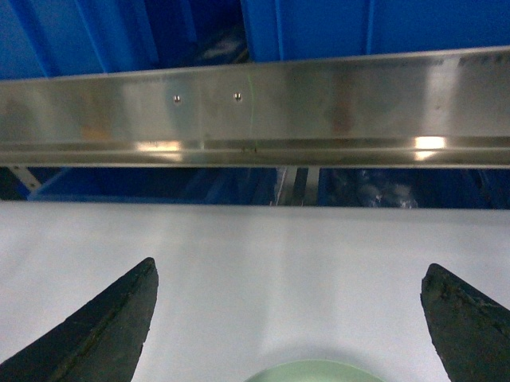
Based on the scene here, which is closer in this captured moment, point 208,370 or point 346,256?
point 208,370

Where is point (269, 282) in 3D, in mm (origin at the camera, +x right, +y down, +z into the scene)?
(11, 84, 312)

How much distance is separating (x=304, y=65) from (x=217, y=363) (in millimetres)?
253

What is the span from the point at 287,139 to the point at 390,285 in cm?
16.7

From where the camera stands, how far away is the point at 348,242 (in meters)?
0.333

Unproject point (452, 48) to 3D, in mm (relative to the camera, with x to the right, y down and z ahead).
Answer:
(143, -110, 230)

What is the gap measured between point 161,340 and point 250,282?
0.096 meters

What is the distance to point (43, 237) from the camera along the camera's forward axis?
1.334 feet

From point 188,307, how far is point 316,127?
0.207 metres

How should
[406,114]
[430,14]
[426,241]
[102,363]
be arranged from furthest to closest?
[426,241]
[406,114]
[430,14]
[102,363]

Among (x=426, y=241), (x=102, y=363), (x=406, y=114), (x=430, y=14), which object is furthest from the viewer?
(x=426, y=241)

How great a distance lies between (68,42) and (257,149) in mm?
193

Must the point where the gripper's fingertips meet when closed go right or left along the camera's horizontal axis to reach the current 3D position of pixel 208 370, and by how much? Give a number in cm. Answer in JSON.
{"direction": "left", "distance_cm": 5.0}

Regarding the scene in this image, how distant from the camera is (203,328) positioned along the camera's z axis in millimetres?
289

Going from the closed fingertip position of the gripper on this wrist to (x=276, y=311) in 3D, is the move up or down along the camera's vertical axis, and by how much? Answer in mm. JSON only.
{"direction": "down", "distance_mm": 81}

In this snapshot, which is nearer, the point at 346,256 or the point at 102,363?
the point at 102,363

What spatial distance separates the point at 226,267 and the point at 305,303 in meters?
0.090

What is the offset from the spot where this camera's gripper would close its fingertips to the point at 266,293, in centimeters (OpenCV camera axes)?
(-0.1, 6.9, 20.3)

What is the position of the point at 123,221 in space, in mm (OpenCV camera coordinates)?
(-173, 29, 406)

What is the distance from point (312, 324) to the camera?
0.277m

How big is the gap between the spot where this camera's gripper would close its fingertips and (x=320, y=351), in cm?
19.4

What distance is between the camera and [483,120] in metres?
0.250

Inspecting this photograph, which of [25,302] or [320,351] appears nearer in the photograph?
[320,351]

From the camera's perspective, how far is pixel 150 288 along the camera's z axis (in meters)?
0.091

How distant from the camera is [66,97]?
30.4cm

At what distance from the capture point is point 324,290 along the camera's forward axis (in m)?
0.298

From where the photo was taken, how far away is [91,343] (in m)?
0.066
